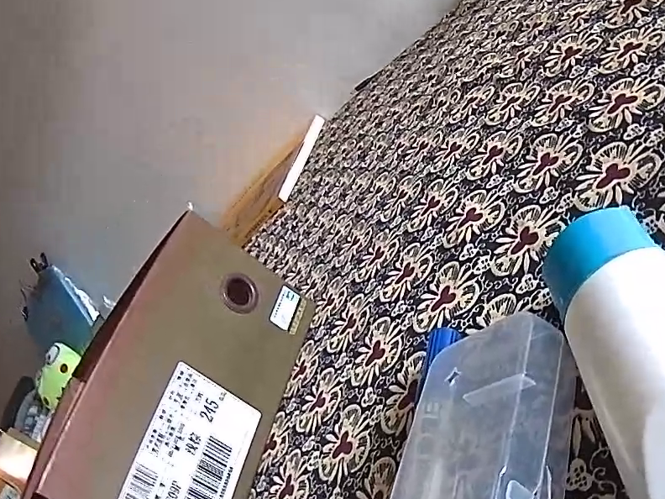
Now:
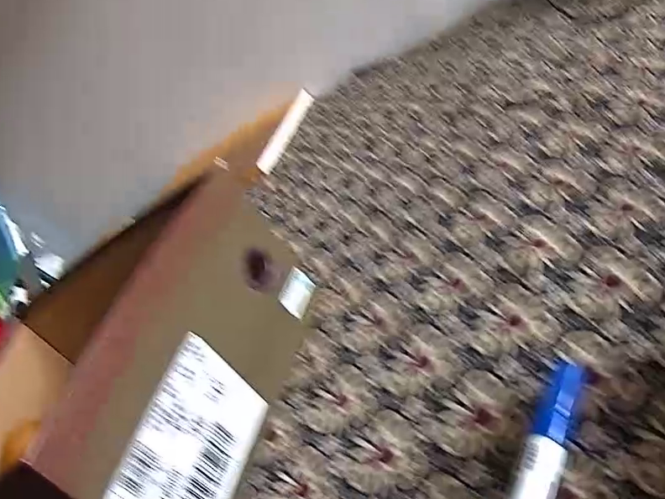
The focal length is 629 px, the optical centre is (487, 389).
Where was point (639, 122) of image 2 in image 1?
[566, 70]
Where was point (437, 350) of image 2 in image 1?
[389, 338]
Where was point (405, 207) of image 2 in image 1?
[380, 208]
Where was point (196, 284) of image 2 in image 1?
[178, 318]
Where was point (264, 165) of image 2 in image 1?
[284, 194]
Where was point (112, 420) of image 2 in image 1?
[110, 447]
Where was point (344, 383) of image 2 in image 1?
[323, 384]
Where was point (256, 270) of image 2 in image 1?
[239, 295]
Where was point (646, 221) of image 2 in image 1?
[561, 167]
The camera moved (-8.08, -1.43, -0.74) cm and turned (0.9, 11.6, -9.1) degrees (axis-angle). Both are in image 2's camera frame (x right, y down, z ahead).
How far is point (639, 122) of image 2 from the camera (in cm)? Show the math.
Same point in image 1: (566, 70)
Lens distortion: too large to triangulate
Depth ≈ 33.2 cm
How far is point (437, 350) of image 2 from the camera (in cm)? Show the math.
Same point in image 1: (389, 338)
Lens distortion: small
With the camera's turn undone = (389, 338) rotated by (-0.9, -11.6, 9.1) degrees = (262, 319)
Shift in x = 262 - 437 = -175 px
Pixels from centre = 262 - 487 = -225 px
Depth = (focal length * move right - pixels from centre * move ahead) / shift = (629 * (-8.08) - (-225) * (-0.74)) / (-175) = (-5082.32 - 166.5) / (-175) = -5248.82 / (-175) = 30.0 cm
